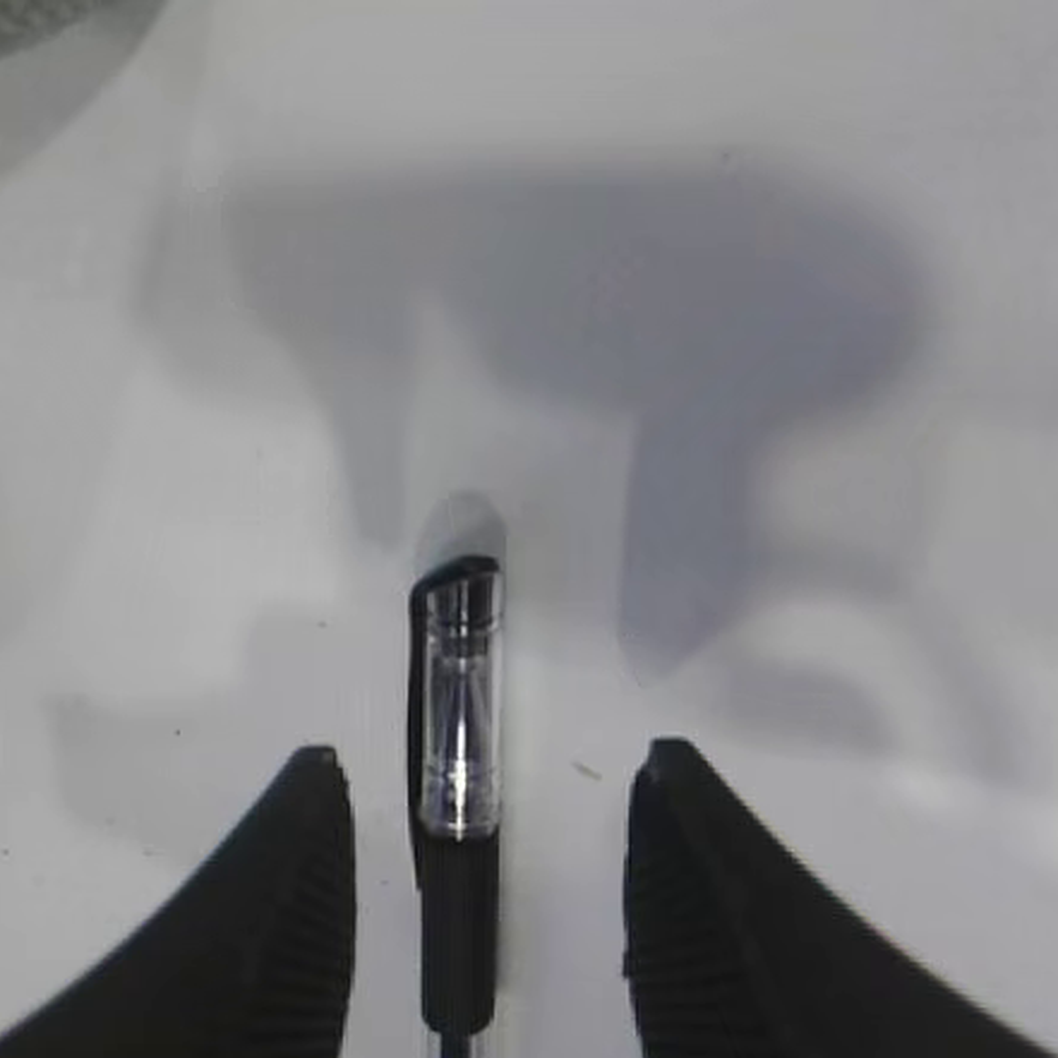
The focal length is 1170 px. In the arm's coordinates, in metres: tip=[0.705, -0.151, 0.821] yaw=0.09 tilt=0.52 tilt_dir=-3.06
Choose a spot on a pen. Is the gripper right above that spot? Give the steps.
Pen: at (457, 600)
Spot straight below the gripper: (591, 654)
Gap right in the image ≈ -0.015 m
Gap up in the image ≈ 0.006 m
Image right, in the arm's axes = (cos(yaw), sin(yaw)) = (cos(0.09), sin(0.09)) = (0.996, 0.090)
Image up, in the arm's axes = (-sin(yaw), cos(yaw)) = (-0.090, 0.996)
Move = gap right × image right + gap up × image up = -0.015 × (0.996, 0.090) + 0.006 × (-0.090, 0.996) = (-0.015, 0.005) m
Target = tip + move = (0.705, -0.151) + (-0.015, 0.005) = (0.690, -0.146) m
Distance to move = √((-0.015)² + 0.005²) = 0.016 m
Lined up (within 0.02 m)? 0.016 < 0.02, so yes
